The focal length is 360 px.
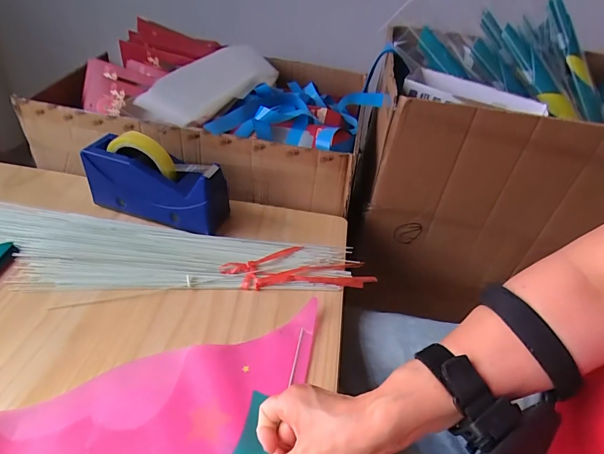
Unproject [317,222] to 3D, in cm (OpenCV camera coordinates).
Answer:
(2.7, -0.7, 61.0)

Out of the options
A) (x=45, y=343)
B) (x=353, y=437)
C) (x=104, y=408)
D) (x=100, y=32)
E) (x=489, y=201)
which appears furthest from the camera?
(x=100, y=32)

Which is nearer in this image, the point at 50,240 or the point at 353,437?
the point at 353,437

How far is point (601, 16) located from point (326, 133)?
699mm

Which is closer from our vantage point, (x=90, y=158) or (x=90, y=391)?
(x=90, y=391)

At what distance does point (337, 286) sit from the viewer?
493mm

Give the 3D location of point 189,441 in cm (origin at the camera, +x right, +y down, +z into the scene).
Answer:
(-10.5, 19.9, 34.0)

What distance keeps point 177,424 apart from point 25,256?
0.32 metres

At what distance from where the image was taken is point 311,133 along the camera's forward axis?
25.02 inches

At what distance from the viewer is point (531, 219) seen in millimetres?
601

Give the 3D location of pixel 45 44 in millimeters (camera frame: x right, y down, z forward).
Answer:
(-789, -562, 1123)

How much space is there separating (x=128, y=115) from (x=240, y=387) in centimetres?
46.6

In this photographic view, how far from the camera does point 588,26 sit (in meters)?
0.79

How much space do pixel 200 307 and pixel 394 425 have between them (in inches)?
11.16

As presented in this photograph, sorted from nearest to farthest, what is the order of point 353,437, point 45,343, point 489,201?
point 353,437 → point 45,343 → point 489,201

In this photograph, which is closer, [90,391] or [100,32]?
[90,391]

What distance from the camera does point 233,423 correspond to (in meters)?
0.35

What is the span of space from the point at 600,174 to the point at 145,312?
2.191ft

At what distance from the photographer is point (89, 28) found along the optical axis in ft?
3.48

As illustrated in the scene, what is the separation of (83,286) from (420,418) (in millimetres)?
415

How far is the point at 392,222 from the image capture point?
64.2cm

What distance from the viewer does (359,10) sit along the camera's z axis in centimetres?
59.4

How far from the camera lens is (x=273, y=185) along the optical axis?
622mm
